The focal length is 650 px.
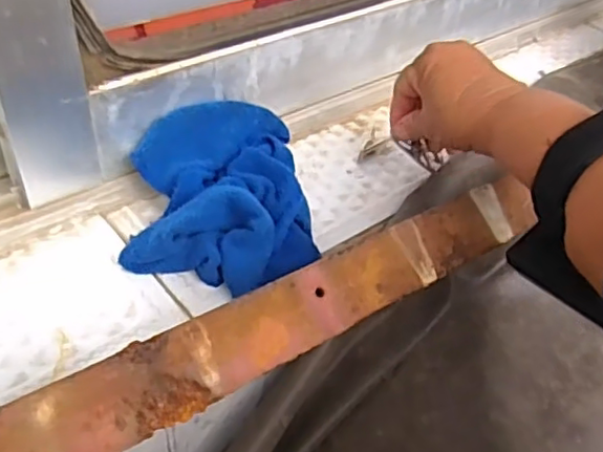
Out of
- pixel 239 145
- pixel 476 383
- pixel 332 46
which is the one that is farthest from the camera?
pixel 332 46

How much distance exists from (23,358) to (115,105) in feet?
0.495

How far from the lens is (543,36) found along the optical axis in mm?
650

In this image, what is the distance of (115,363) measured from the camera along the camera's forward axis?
0.270 metres

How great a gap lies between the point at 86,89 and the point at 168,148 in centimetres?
6.0

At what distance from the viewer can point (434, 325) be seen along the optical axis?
0.393m

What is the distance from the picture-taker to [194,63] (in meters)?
0.407

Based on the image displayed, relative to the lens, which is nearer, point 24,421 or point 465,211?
point 24,421

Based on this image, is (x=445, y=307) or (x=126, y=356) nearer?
(x=126, y=356)

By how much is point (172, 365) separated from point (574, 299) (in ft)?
0.677

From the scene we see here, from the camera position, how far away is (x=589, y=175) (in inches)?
11.03

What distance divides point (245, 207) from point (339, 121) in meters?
0.171

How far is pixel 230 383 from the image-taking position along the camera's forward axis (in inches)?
11.28

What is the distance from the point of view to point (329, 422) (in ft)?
1.292

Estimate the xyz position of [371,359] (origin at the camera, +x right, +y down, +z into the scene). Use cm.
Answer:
(4.4, 8.2, 39.8)

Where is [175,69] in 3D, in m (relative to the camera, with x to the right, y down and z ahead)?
(-0.077, -0.096, 0.400)

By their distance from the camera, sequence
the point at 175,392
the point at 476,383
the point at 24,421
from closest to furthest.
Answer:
1. the point at 24,421
2. the point at 175,392
3. the point at 476,383

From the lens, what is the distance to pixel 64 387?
0.850 ft

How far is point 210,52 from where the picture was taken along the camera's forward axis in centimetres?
41.2

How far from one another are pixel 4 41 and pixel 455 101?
239 mm

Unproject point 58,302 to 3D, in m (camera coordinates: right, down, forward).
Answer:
(-0.133, 0.042, 0.360)

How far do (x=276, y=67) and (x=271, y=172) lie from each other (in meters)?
0.091

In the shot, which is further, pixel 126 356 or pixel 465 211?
pixel 465 211
